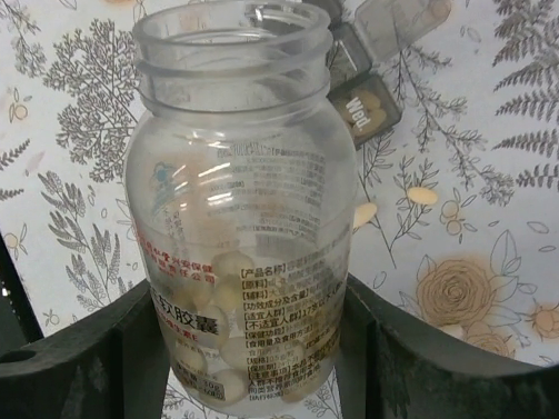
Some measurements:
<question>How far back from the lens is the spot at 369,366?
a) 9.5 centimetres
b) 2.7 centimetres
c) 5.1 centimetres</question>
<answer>a)</answer>
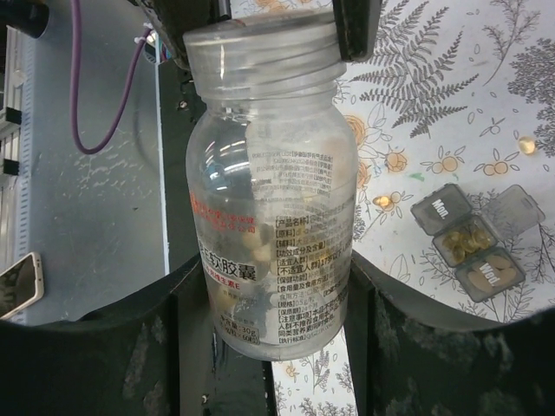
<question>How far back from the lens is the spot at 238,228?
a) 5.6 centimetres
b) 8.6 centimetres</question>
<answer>b)</answer>
